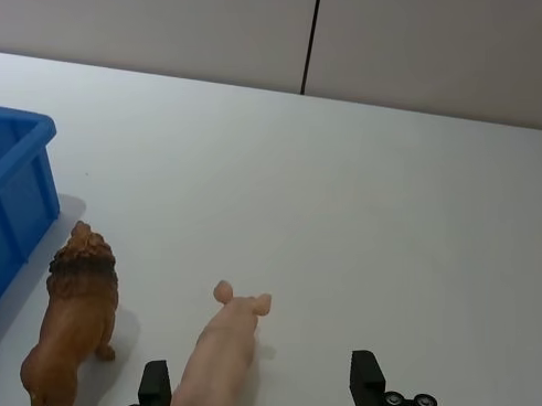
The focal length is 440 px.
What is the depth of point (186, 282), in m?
0.291
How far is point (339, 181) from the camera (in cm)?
38.6
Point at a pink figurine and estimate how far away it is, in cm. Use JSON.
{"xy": [203, 401], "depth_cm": 18.9}
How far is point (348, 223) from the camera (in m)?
0.348
